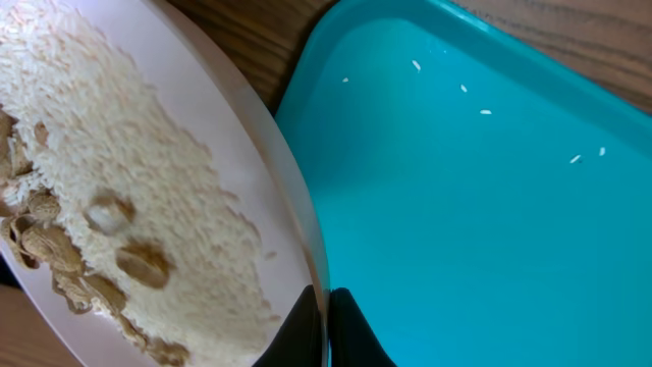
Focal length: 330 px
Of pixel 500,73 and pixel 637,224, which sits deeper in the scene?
Pixel 637,224
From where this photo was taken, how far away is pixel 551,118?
Around 7.9 inches
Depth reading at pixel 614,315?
Around 10.4 inches
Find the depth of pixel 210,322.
Around 5.0 inches
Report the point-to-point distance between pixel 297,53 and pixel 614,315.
Around 12.4 inches
